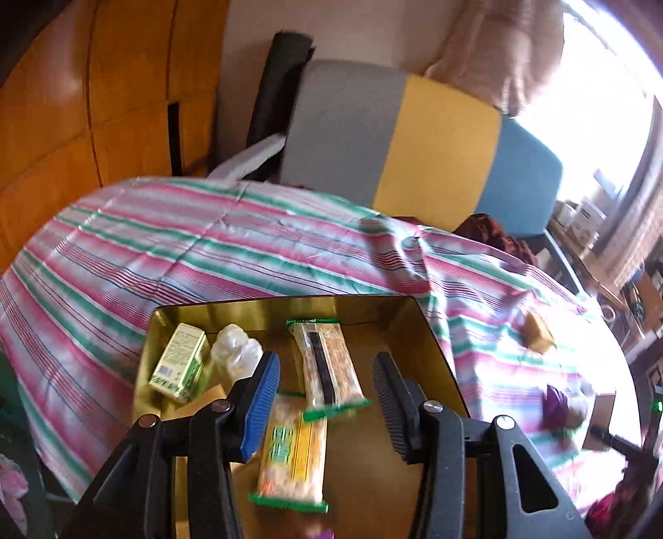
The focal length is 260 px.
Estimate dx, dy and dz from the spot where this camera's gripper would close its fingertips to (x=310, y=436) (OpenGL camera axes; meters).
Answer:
(-0.012, -0.084, -0.052)

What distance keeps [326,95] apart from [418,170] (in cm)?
42.5

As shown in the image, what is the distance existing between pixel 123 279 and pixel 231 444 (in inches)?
13.47

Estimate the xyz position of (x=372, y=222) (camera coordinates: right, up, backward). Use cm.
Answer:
(8.1, 11.7, -43.2)

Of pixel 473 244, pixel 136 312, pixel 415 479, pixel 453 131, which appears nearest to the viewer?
pixel 415 479

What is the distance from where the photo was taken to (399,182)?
32.37 inches

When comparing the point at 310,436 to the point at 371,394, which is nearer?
the point at 310,436

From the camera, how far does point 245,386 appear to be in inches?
3.38

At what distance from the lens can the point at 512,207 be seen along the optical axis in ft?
2.481

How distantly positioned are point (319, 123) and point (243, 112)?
0.519 m

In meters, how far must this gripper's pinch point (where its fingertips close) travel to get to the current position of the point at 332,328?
0.129

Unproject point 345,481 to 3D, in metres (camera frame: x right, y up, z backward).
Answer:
(0.017, -0.168, -0.176)

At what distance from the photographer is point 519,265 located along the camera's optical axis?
0.430 m

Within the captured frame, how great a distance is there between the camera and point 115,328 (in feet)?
0.749

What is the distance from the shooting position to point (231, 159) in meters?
0.616

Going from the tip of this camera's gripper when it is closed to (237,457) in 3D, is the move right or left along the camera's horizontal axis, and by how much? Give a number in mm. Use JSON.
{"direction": "left", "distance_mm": 26}

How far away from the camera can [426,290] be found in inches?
12.53

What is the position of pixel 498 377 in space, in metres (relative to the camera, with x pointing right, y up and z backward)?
(0.229, -0.118, -0.266)

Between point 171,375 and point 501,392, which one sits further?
point 501,392

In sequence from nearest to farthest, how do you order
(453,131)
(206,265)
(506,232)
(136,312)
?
(136,312) < (206,265) < (453,131) < (506,232)

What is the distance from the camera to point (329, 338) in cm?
24.7

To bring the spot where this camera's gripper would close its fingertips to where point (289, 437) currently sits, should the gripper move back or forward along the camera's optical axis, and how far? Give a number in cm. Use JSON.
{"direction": "forward", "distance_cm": 4.6}

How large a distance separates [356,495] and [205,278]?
300mm

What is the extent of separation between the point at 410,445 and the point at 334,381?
15.3 cm

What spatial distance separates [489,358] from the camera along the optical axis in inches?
10.77

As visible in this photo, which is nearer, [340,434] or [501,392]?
[340,434]

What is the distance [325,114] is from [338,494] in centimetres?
98.1
